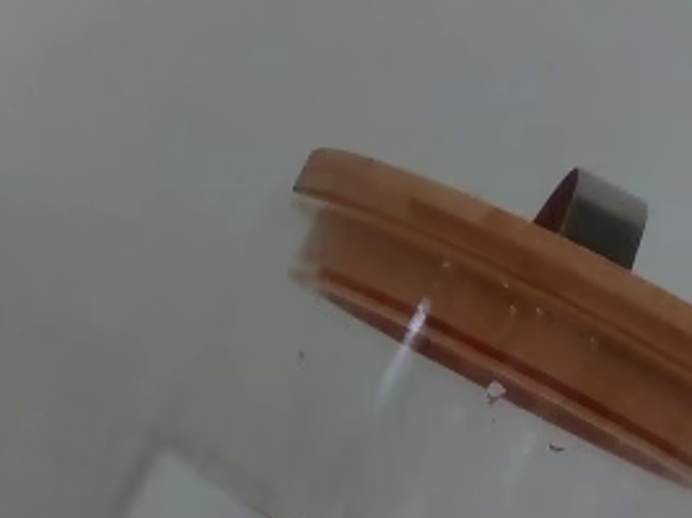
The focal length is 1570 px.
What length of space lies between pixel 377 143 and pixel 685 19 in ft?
0.46

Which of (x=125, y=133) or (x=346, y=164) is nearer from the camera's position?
(x=346, y=164)

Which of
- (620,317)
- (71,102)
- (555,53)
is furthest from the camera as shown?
(555,53)

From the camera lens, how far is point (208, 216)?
0.53 m

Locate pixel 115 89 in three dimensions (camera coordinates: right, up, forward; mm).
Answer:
(-73, 54, 499)

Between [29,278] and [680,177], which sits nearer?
[29,278]

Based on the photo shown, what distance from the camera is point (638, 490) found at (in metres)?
0.38

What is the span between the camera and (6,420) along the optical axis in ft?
1.67

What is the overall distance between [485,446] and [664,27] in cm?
28.1

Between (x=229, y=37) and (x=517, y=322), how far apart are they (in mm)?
189

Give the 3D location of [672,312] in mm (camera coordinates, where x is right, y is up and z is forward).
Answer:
(73, -12, 367)

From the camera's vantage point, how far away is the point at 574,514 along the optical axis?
380 mm

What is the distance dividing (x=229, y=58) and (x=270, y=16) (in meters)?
0.02

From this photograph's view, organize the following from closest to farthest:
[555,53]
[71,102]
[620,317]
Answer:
1. [620,317]
2. [71,102]
3. [555,53]

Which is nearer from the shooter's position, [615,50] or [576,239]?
[576,239]

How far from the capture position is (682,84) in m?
0.62

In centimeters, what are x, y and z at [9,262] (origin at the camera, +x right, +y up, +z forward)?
(-10.7, -0.1, 49.5)

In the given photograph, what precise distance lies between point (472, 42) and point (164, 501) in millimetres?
241

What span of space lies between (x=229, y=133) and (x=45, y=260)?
0.248ft

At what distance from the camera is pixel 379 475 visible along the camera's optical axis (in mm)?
375

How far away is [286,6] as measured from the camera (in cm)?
52.5

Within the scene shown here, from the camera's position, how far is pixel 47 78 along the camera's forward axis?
19.17 inches

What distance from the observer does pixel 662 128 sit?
0.62 meters
